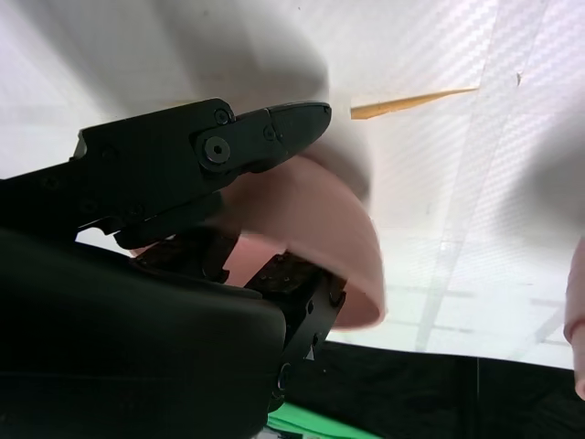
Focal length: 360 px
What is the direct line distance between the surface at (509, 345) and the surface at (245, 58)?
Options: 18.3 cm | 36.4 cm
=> 36.4 cm
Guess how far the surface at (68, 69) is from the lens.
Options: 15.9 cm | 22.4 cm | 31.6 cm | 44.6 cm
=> 15.9 cm
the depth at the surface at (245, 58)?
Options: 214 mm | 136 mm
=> 136 mm
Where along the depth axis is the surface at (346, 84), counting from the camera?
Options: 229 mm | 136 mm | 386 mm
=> 136 mm
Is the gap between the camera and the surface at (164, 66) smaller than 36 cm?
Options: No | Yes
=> Yes
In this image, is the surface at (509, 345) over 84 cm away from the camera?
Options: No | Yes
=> No
